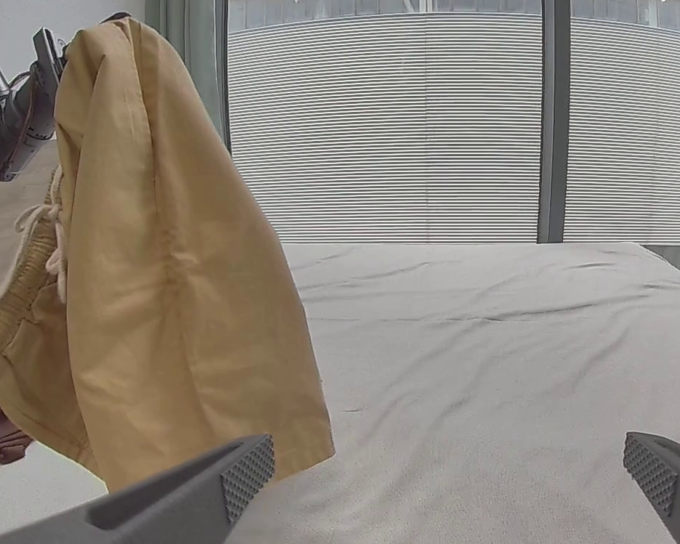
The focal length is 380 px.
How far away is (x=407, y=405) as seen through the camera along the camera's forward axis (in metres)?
0.56

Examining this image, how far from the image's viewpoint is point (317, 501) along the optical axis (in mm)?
417

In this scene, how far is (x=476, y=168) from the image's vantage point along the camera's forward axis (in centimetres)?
145.1

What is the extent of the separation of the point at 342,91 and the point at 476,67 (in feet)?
1.87

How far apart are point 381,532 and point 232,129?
168.7 cm

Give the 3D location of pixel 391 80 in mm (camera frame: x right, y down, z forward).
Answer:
(184, -786, 1434)

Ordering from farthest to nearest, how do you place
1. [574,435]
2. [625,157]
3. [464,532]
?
[625,157] → [574,435] → [464,532]

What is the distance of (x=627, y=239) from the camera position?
1.25 meters

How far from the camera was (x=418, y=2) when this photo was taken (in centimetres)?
130.5

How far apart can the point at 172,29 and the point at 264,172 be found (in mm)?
739

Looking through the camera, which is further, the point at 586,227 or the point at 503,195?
the point at 503,195

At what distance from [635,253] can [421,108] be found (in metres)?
1.03

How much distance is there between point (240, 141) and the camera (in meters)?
1.68

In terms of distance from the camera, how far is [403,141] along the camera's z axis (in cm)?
149.5

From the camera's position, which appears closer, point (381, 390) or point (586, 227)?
point (381, 390)

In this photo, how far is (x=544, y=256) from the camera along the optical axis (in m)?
1.17

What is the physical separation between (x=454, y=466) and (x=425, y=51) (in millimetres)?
1491

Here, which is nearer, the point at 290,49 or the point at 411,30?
the point at 411,30

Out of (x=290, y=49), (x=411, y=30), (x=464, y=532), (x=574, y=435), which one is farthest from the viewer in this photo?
(x=290, y=49)

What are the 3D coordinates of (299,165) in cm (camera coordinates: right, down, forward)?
(-18.7, -46.1, 163.8)

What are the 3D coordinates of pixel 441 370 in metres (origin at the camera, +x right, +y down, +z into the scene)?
(0.171, 0.175, 0.632)

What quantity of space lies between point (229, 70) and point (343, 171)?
71.8cm

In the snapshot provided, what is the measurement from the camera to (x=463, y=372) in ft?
2.02
